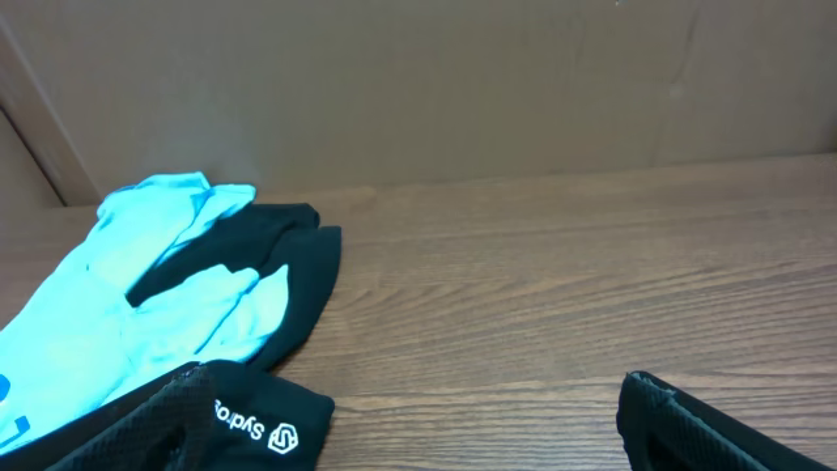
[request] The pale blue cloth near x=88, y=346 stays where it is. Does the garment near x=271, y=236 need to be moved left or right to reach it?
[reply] Left
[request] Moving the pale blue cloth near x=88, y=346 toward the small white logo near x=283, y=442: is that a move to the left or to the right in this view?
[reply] Right
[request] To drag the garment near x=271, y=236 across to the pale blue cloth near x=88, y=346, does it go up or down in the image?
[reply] Down
